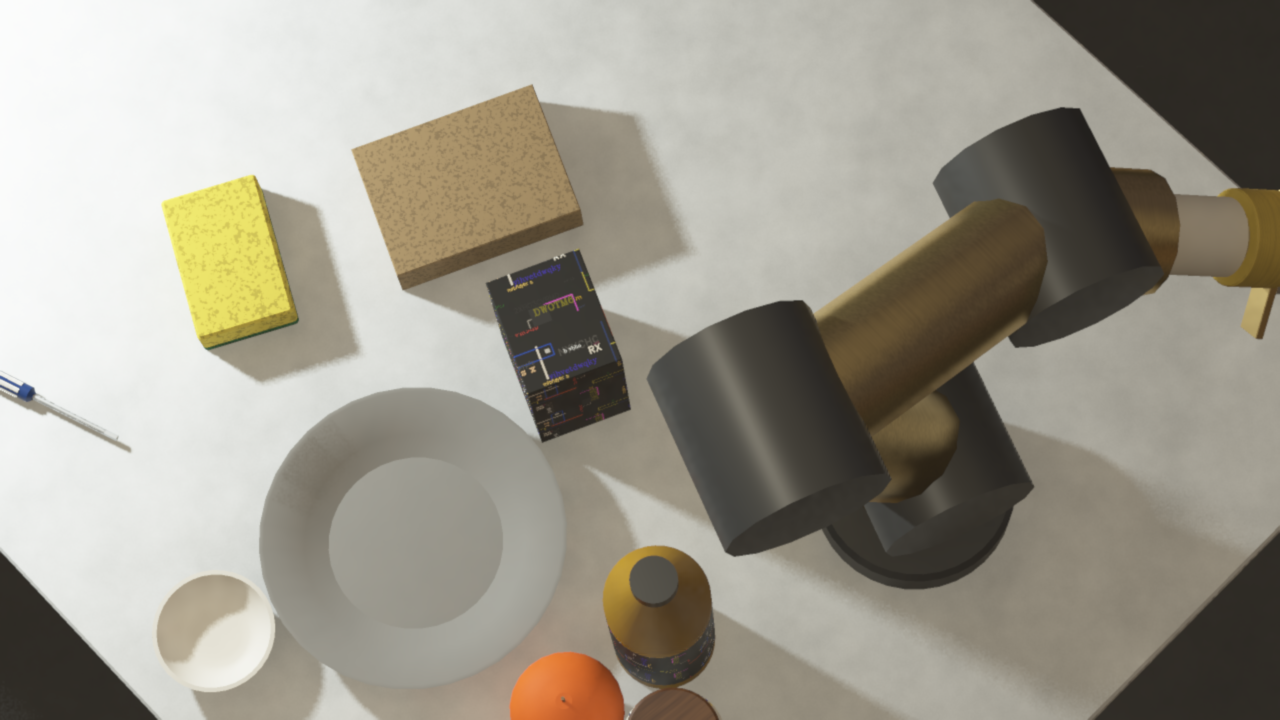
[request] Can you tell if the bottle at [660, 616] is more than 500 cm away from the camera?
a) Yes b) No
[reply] b
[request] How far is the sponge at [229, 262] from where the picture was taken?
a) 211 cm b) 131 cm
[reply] a
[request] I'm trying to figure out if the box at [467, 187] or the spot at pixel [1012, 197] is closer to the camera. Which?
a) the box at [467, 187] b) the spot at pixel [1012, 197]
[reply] b
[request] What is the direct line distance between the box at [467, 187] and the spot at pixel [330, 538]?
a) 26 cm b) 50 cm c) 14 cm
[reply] a
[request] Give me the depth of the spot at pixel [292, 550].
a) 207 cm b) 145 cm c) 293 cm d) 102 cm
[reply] a
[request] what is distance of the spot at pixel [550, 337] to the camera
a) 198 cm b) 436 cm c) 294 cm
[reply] a
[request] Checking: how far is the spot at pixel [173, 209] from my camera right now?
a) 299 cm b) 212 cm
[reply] b
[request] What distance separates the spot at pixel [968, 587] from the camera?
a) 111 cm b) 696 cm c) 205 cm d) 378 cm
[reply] c
